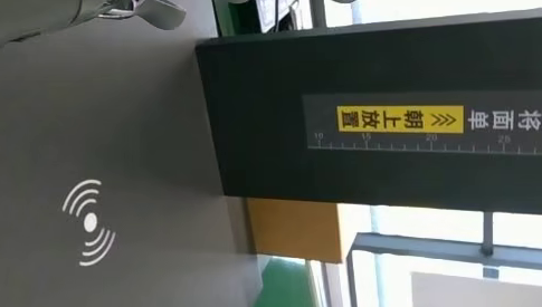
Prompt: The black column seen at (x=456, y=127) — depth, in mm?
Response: The camera is 364 millimeters from the black column seen at (x=456, y=127).

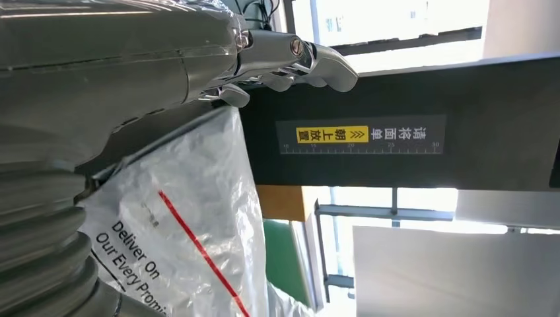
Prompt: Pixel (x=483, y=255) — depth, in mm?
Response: The camera is 2813 millimeters from pixel (x=483, y=255).

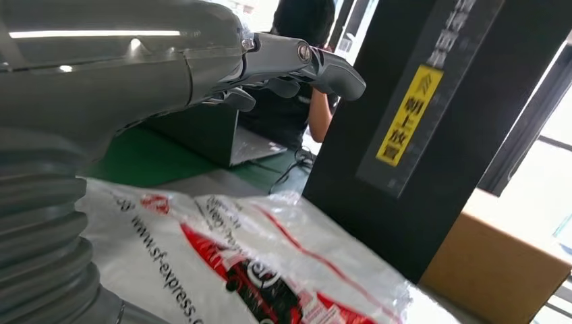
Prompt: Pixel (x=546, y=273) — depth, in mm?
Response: The camera is 303 millimeters from pixel (x=546, y=273).

